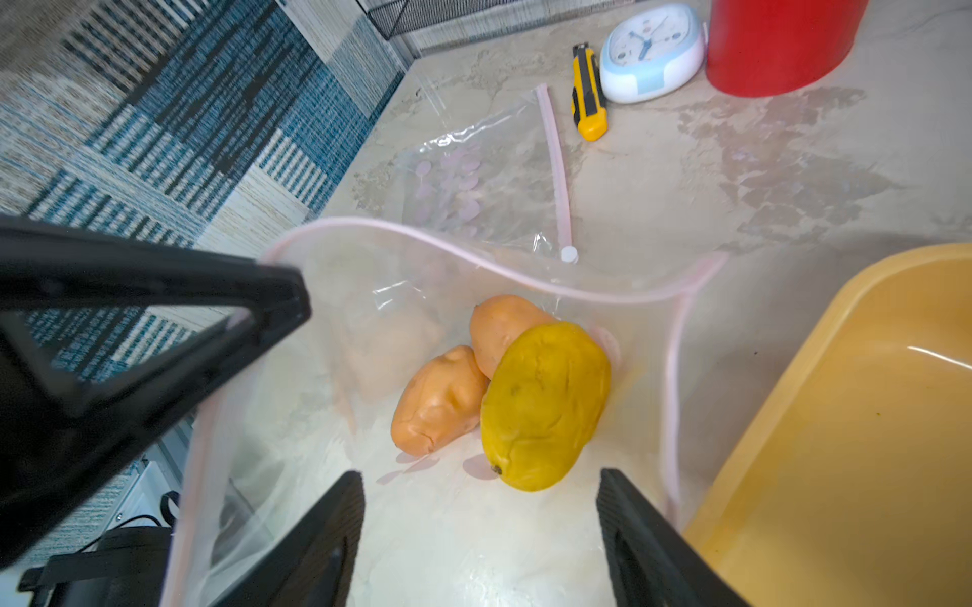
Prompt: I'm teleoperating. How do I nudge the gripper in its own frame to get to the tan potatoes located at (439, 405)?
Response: 0.031 meters to the left; 0.087 meters down; 0.129 meters forward

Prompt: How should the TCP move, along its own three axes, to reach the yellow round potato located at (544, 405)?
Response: 0.031 meters to the right; 0.032 meters down; 0.069 meters forward

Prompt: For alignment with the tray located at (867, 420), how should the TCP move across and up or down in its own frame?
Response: 0.219 meters to the right; 0.055 meters down

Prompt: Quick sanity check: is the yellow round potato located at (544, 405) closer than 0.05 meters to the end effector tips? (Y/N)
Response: N

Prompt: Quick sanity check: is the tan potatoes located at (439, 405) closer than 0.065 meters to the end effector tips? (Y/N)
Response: N

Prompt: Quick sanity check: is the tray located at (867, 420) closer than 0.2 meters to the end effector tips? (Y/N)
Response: N

